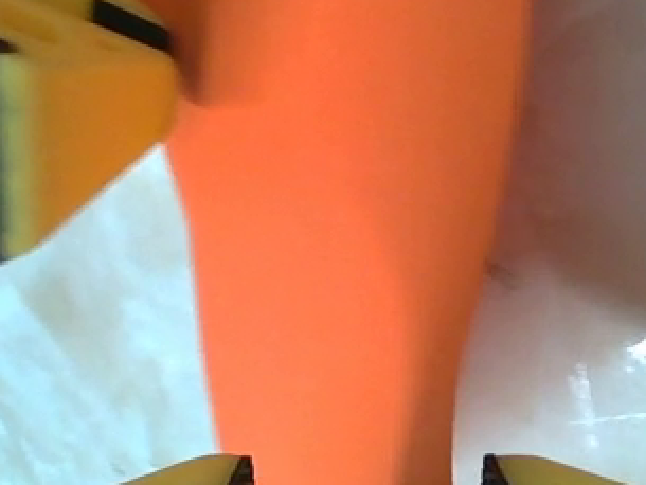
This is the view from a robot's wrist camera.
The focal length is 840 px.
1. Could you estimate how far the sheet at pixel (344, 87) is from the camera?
5 in
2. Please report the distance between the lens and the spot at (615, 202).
4 in
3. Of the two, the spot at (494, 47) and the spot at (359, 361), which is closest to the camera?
The spot at (494, 47)
